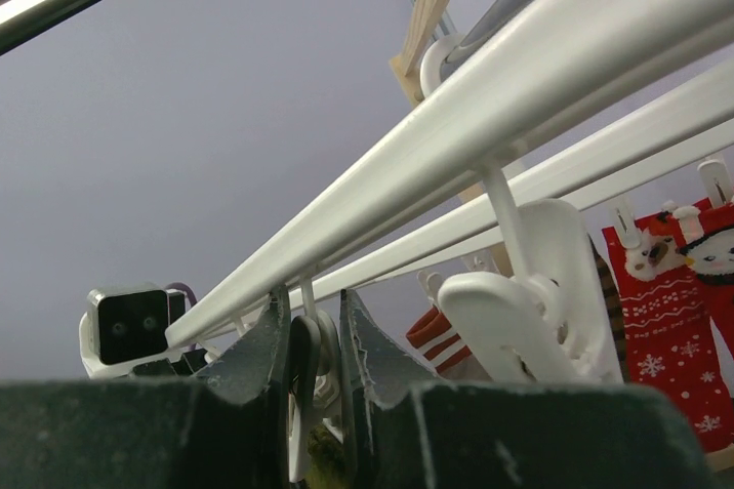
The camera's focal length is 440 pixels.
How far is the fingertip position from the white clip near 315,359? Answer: Approximately 0.03 m.
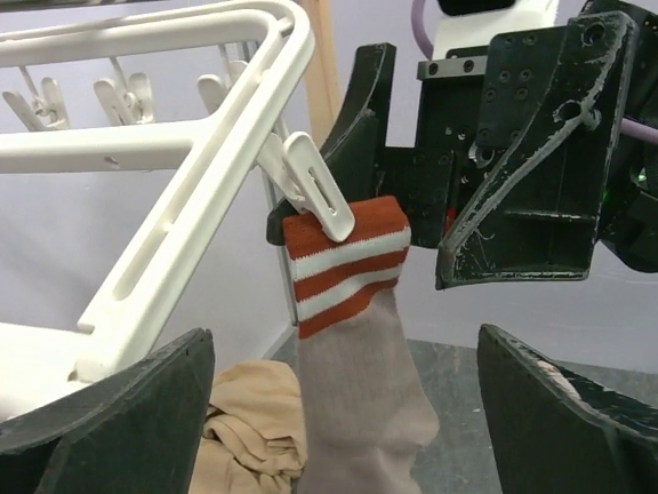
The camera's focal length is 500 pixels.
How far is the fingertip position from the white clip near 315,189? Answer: Approximately 0.08 m.
